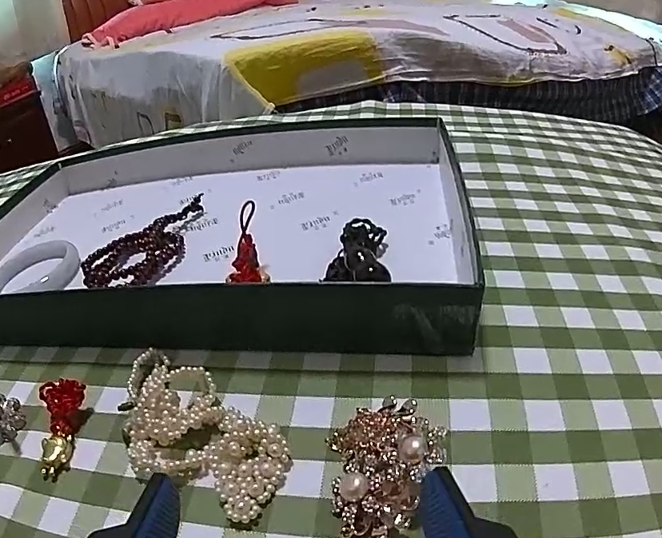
Measured in 3D, the distance from the surface at column 90, row 452 to the surface at column 436, row 209 is 9 in.
The camera sees the surface at column 127, row 299 at a depth of 8 in.
The camera is separated from the surface at column 547, row 120 by 20 in.
Looking at the surface at column 253, row 129 and the surface at column 589, row 537, the one further back is the surface at column 253, row 129.
The surface at column 90, row 452 lies at roughly 6 in from the camera.
The surface at column 478, row 484 appears at a camera distance of 6 in.
The distance between the lens and the surface at column 436, row 209 is 12 in.
Taking depth into account, the surface at column 547, row 120 and the surface at column 478, row 484 are 19 in apart.
